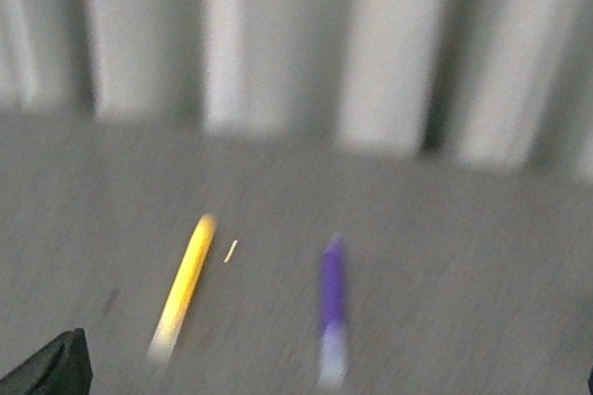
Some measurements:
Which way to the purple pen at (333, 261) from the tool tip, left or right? In this image, the purple pen at (333, 261) sits on the gripper's right.
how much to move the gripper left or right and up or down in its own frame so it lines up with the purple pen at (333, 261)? The in-plane displacement from the gripper axis to the purple pen at (333, 261) amounts to 1.4 inches to the right and 7.7 inches down.
